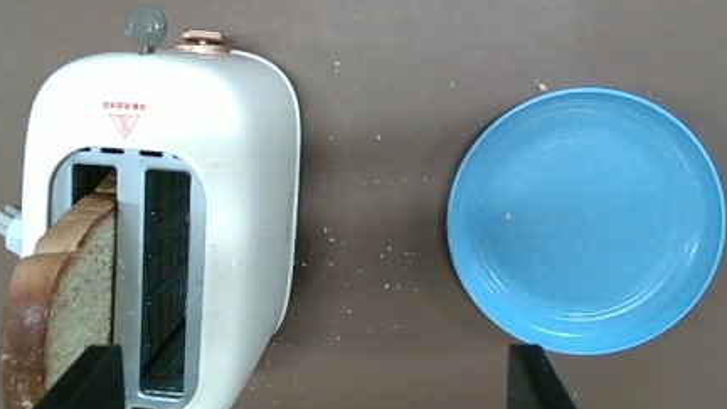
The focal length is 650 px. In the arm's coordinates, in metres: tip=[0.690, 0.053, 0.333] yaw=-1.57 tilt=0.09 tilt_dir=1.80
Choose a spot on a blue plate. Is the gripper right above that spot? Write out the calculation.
Blue plate: pixel (586, 214)
Going straight down, the gripper lands at: (384, 144)
Offset right in the image ≈ 0.150 m
Offset up in the image ≈ -0.053 m
Image right, in the arm's axes = (cos(yaw), sin(yaw)) = (cos(-1.57), sin(-1.57)) = (0.001, -1.000)
Image up, in the arm's axes = (-sin(yaw), cos(yaw)) = (1.000, 0.001)
Move = offset right * image right + offset up * image up = 0.150 * (0.001, -1.000) + (-0.053) * (1.000, 0.001) = (-0.053, -0.150) m
Target = tip + move = (0.690, 0.053) + (-0.053, -0.150) = (0.637, -0.097) m
Length of the move = sqrt((-0.053)^2 + (-0.150)^2) = 0.159 m
Lined up (within 0.02 m)? 0.159 >= 0.02, so no
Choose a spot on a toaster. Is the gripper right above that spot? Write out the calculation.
Toaster: pixel (194, 125)
Going straight down, the gripper lands at: (384, 144)
Offset right in the image ≈ -0.092 m
Offset up in the image ≈ 0.037 m
Image right, in the arm's axes = (cos(yaw), sin(yaw)) = (cos(-1.57), sin(-1.57)) = (0.001, -1.000)
Image up, in the arm's axes = (-sin(yaw), cos(yaw)) = (1.000, 0.001)
Move = offset right * image right + offset up * image up = -0.092 * (0.001, -1.000) + 0.037 * (1.000, 0.001) = (0.037, 0.092) m
Target = tip + move = (0.690, 0.053) + (0.037, 0.092) = (0.727, 0.145) m
Length of the move = sqrt(0.037^2 + 0.092^2) = 0.099 m
Lined up (within 0.02 m)? 0.099 >= 0.02, so no
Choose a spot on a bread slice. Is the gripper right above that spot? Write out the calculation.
Bread slice: pixel (59, 305)
Going straight down, the gripper lands at: (384, 144)
Offset right in the image ≈ -0.138 m
Offset up in the image ≈ -0.038 m
Image right, in the arm's axes = (cos(yaw), sin(yaw)) = (cos(-1.57), sin(-1.57)) = (0.001, -1.000)
Image up, in the arm's axes = (-sin(yaw), cos(yaw)) = (1.000, 0.001)
Move = offset right * image right + offset up * image up = -0.138 * (0.001, -1.000) + (-0.038) * (1.000, 0.001) = (-0.038, 0.138) m
Target = tip + move = (0.690, 0.053) + (-0.038, 0.138) = (0.652, 0.191) m
Length of the move = sqrt((-0.038)^2 + 0.138^2) = 0.143 m
Lined up (within 0.02 m)? 0.143 >= 0.02, so no
